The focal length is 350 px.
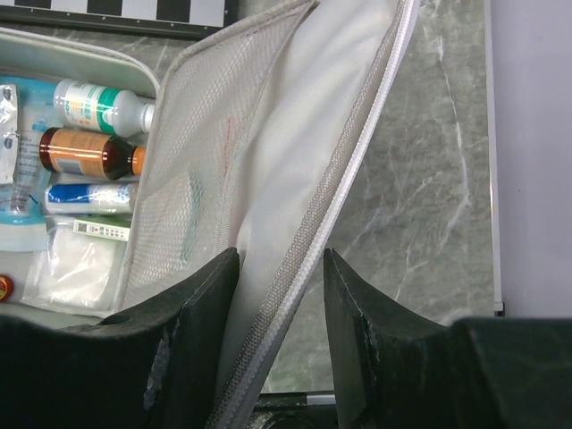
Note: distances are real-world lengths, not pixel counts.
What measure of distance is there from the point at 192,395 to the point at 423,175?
1.279ft

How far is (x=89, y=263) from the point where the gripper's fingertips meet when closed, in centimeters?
27.9

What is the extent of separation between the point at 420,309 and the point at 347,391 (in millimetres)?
366

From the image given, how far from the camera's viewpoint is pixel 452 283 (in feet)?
1.348

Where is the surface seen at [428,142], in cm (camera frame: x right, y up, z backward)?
(16.3, 8.4, -42.0)

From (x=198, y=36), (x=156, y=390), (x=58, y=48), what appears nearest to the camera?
(x=156, y=390)

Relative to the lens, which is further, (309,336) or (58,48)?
(309,336)

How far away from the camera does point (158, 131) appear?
284 mm

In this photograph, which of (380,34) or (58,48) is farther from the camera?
(58,48)

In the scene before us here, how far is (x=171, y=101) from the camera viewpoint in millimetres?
279

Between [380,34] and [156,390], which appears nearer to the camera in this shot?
[156,390]

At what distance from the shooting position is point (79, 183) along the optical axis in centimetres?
34.2

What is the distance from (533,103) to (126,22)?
467 millimetres

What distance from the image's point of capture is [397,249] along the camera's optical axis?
40.6 centimetres

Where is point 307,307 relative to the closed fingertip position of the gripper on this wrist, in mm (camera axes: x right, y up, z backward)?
(21, -86, -241)

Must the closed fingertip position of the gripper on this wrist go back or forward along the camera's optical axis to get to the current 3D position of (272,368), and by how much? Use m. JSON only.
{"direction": "forward", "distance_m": 0.235}

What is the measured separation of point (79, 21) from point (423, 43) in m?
0.390

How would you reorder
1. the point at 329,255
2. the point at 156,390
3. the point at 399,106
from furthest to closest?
the point at 399,106, the point at 329,255, the point at 156,390

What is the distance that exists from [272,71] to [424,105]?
288 millimetres

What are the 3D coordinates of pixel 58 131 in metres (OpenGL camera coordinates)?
(-0.222, 0.077, -0.329)

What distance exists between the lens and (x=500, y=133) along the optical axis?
43.3 centimetres

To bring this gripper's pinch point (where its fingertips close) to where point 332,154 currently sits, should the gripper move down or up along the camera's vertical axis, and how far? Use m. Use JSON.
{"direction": "up", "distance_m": 0.041}

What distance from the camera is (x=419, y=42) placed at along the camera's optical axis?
0.428 m

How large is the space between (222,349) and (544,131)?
43.7 cm

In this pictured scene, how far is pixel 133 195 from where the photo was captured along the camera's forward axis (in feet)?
1.117

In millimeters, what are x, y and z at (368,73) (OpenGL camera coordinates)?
(30, 56, -140)

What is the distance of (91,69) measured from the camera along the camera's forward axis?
324 millimetres
